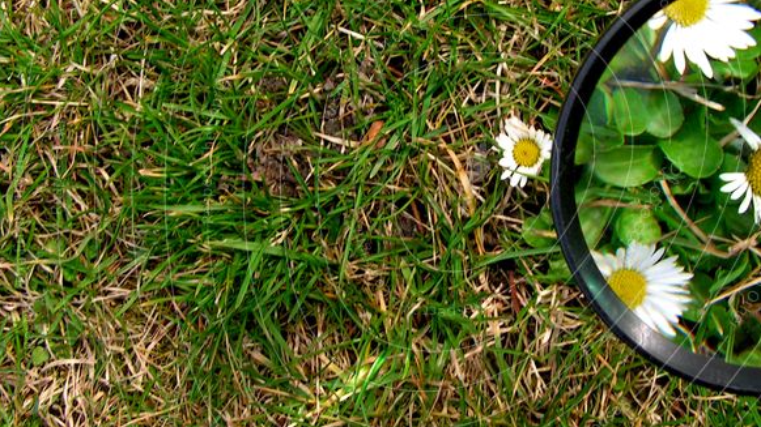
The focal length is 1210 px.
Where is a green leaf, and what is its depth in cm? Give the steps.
Position in the image: (626, 166)
Endpoints: (591, 169), (659, 162)
Size in pixels = sqrt((659 - 591)^2 + (169 - 162)^2) = 68 px
True size: about 1.4 cm
Depth = focal length * true size / size in pixels = 1210 * 1.4 / 68 = 24.9 cm
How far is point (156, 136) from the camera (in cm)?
29.7
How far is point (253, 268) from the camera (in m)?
0.29
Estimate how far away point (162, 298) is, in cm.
29.7
